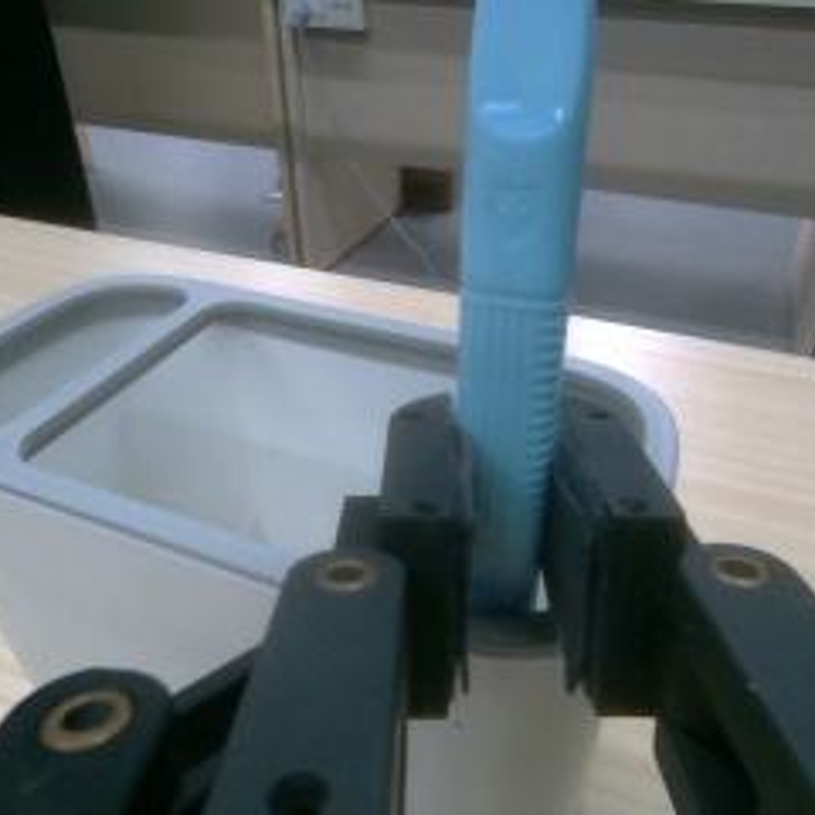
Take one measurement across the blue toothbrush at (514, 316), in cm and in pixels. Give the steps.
Physical size: about 1.2 cm
Edge pixels: (460, 313), (566, 320)
Size in pixels = sqrt((566 - 460)^2 + (320 - 313)^2) = 106 px
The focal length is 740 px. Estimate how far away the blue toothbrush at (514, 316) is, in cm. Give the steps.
Distance from the camera = focal length * physical size / size in pixels = 740 * 1.2 / 106 = 8.4 cm
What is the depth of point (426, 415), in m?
0.094
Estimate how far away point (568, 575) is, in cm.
8.0
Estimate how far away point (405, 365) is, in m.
0.172
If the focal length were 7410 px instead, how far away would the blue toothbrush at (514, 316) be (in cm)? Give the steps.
Distance from the camera = focal length * physical size / size in pixels = 7410 * 1.2 / 106 = 83.9 cm
